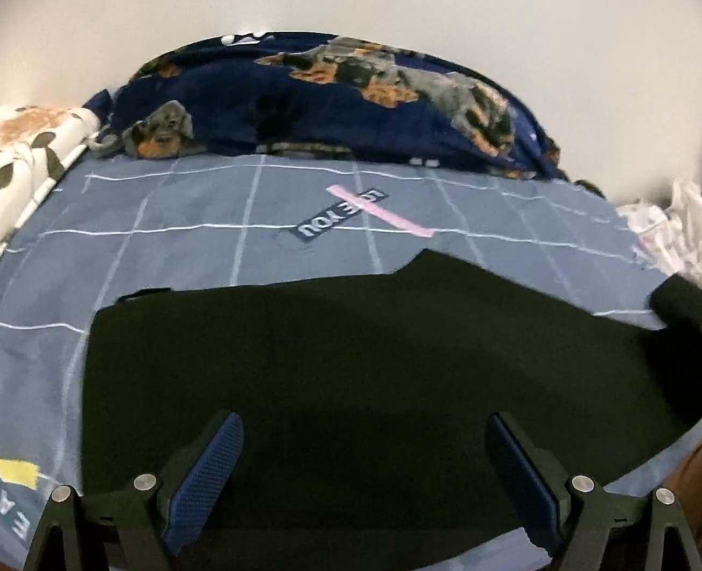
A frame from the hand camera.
Q1. How far off is the dog-print blanket at 340,97 from whoever took this picture? Use meters. Roughly is fine.
A1. About 0.40 m

Q2. Along the viewing direction, how far away is the black pants at 351,366? Use meters. Roughly is fine.
A2. About 0.20 m

Q3. is the blue sheet at 189,215 behind point 147,119 depth-wise
Answer yes or no.
A3. No

Q4. What's the distance from my viewpoint to point 223,375? Use meters. Roughly is fine.
A4. About 0.18 m

Q5. How distant is the dog-print blanket at 340,97 from point 384,198? Use meters. Roughly is fine.
A5. About 0.16 m

Q6. What is the distance between the camera and point 372,173? Use meters. Roughly is fine.
A6. About 0.43 m

